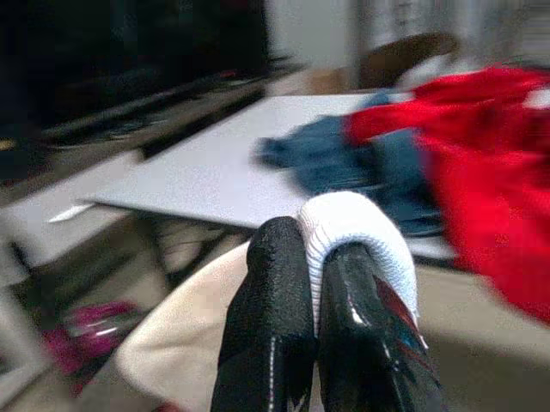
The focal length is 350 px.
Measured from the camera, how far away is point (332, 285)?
0.066m

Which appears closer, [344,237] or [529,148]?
[344,237]

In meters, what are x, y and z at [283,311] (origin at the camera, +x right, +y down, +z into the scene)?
(0.001, 0.018, 0.061)

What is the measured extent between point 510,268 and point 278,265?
277mm

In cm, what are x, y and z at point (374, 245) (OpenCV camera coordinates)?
(2.1, 0.9, 7.6)

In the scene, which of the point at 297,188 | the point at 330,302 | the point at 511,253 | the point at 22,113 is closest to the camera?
the point at 330,302

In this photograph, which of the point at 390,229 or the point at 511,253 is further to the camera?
the point at 511,253

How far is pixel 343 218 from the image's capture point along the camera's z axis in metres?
0.079

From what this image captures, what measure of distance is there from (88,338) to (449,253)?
0.971 meters

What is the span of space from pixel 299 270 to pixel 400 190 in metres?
0.296

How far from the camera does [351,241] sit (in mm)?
76

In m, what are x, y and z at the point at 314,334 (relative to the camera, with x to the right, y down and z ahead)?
(0.006, 0.023, 0.063)

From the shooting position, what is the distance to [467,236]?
28.9 centimetres

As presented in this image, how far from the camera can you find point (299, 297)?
0.210ft

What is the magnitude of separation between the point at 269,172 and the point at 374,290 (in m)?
0.480

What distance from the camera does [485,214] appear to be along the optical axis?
300 mm

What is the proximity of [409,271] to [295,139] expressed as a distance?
0.449 metres

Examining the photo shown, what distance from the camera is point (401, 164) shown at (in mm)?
339

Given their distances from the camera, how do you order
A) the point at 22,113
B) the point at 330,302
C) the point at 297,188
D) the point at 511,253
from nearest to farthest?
1. the point at 330,302
2. the point at 511,253
3. the point at 297,188
4. the point at 22,113

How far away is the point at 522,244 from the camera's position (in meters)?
0.275

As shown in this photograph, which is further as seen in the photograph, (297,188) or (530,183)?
(297,188)

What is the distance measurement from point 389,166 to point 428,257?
0.094 m

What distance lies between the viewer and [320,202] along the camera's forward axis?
3.48 inches
